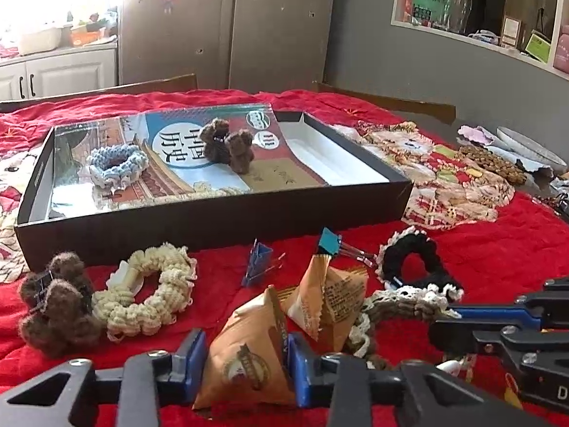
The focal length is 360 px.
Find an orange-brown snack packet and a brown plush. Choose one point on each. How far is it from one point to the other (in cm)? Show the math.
Orange-brown snack packet: pixel (245, 362), depth ≈ 12.7 cm
Brown plush: pixel (62, 327), depth ≈ 15.9 cm
Offset in the image plane ≈ 9.1 cm
Depth offset = 15.9 − 12.7 = 3.2 cm
Total distance = √(offset in the image plane² + depth offset²) = √(9.1² + 3.2²) = 9.6 cm
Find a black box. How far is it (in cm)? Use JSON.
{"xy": [234, 220], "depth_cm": 24.9}
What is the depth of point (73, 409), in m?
0.069
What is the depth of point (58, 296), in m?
0.158
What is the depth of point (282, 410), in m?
0.158
